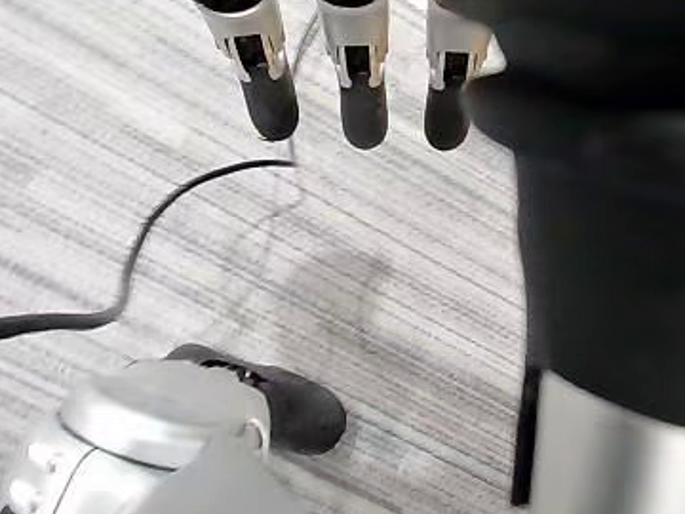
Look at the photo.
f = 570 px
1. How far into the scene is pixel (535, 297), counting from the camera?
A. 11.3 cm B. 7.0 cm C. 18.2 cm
B.
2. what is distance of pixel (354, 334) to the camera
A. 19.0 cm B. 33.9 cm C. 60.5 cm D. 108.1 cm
C.
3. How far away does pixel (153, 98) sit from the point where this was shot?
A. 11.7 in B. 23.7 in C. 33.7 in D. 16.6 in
B.
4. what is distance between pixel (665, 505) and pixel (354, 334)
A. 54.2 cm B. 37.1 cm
A.
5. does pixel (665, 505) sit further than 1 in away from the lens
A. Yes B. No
A.
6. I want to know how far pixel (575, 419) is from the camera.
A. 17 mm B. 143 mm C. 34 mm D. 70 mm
D.
